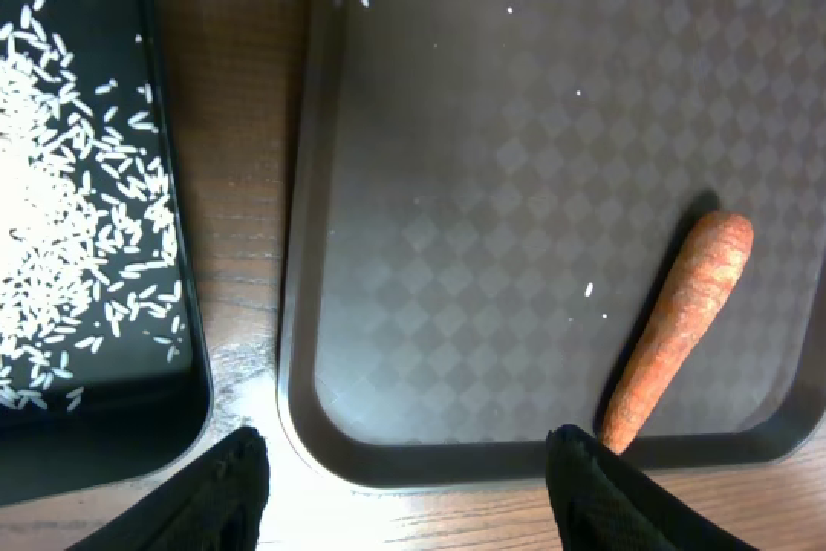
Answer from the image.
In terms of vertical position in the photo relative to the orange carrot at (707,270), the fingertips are further down.
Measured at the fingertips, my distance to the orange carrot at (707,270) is 7 inches.
